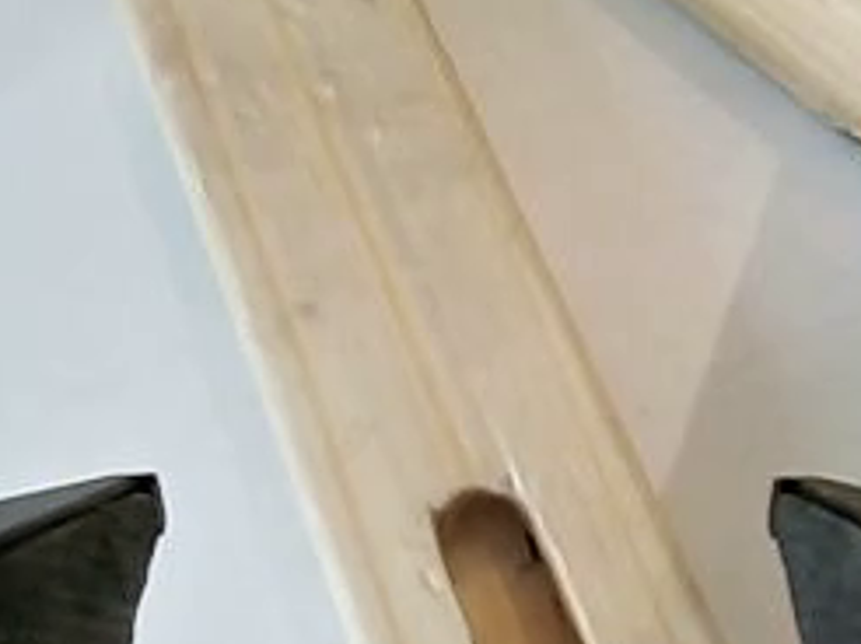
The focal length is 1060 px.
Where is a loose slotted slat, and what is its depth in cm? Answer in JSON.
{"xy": [502, 610], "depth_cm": 11.0}
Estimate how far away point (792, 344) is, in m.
0.14
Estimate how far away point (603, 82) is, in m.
0.15
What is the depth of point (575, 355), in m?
0.12
